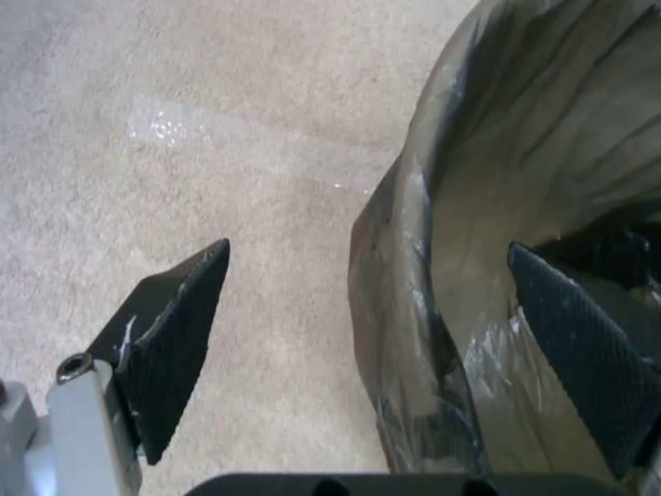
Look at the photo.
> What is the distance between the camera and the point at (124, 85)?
0.396 metres.
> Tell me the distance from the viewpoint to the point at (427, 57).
0.438 metres.
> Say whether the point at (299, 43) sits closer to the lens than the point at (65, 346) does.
Nope.
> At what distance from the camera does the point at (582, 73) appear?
0.174 metres.
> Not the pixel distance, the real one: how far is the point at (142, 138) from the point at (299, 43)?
0.206 metres.
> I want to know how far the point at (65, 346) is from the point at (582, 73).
0.432 metres.
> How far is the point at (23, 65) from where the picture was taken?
0.391 metres.
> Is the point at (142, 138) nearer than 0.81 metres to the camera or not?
Yep.
